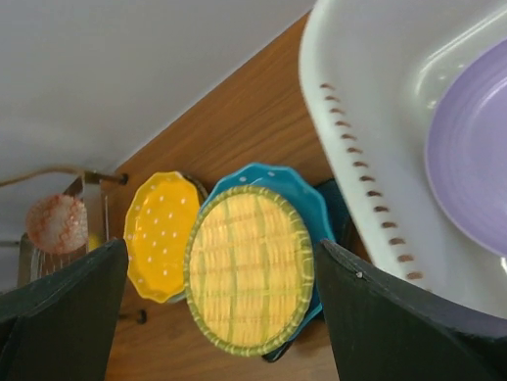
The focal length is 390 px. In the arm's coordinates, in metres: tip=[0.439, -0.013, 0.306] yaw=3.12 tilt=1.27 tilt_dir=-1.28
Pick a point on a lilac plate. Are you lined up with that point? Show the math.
Lilac plate: at (476, 149)
Where the gripper would land if lowered straight down: (437, 278)
Error right in the picture ≈ 0.049 m
Error up in the picture ≈ 0.109 m
Picture right, in the arm's axes = (cos(yaw), sin(yaw)) = (cos(3.12), sin(3.12)) = (-1.000, 0.022)
Picture up, in the arm's axes = (-sin(yaw), cos(yaw)) = (-0.022, -1.000)
Move = error right × picture right + error up × picture up = 0.049 × (-1.000, 0.022) + 0.109 × (-0.022, -1.000) = (-0.051, -0.108) m
Goal = tip + move = (0.439, -0.013) + (-0.051, -0.108) = (0.388, -0.121) m
Distance to move = √((-0.051)² + (-0.108)²) = 0.119 m
Lined up (within 0.02 m)? 0.119 ≥ 0.02, so no
